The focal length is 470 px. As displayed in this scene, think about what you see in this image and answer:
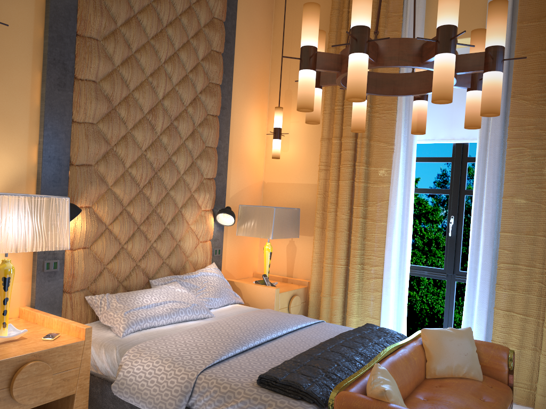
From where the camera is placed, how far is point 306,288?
481 centimetres

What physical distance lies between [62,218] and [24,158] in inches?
26.9

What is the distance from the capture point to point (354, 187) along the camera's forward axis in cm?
444

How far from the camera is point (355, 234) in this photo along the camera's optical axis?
441 centimetres

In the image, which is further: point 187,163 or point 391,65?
point 187,163

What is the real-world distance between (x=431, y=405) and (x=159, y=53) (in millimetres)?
3163

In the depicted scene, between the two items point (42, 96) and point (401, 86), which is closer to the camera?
point (401, 86)

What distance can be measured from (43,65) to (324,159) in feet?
8.44

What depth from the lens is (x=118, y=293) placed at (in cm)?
344

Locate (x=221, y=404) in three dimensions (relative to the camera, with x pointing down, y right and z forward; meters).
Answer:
(0.96, -0.26, 2.40)

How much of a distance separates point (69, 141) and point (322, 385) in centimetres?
228

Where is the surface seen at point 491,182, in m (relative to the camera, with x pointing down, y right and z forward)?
(-0.26, 1.77, 3.82)

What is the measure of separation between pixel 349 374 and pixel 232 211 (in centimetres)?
224

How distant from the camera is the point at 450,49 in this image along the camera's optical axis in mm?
1991

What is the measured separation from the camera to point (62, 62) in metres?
3.12

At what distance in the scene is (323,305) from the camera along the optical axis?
457 cm

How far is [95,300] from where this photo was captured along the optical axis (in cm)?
332

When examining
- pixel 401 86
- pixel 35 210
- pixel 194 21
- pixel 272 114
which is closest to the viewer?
pixel 35 210

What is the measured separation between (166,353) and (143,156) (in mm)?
1634

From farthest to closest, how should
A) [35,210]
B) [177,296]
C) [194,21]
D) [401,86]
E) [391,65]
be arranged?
1. [194,21]
2. [177,296]
3. [401,86]
4. [35,210]
5. [391,65]

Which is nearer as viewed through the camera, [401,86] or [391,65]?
[391,65]

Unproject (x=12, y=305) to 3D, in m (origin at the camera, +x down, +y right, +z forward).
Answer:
(0.58, -1.66, 3.01)

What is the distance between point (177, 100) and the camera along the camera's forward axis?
3.95m
